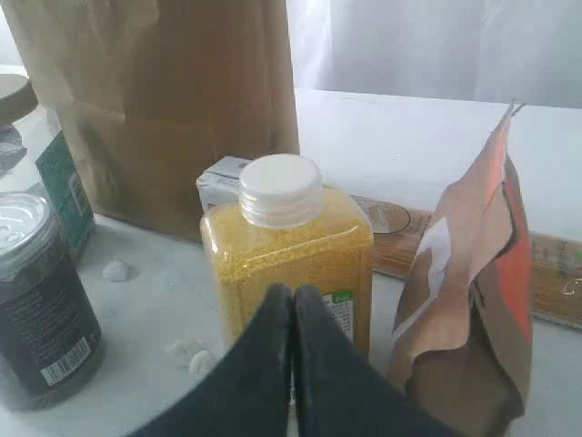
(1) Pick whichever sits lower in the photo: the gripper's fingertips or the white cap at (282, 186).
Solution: the gripper's fingertips
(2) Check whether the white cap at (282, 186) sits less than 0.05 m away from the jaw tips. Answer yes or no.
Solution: no
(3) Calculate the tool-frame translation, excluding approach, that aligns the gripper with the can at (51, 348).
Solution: 0.145 m left, 0.111 m down
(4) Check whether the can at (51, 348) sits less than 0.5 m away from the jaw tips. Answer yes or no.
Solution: yes
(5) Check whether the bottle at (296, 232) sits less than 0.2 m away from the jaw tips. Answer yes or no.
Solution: yes
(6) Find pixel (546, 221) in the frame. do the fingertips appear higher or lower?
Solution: lower
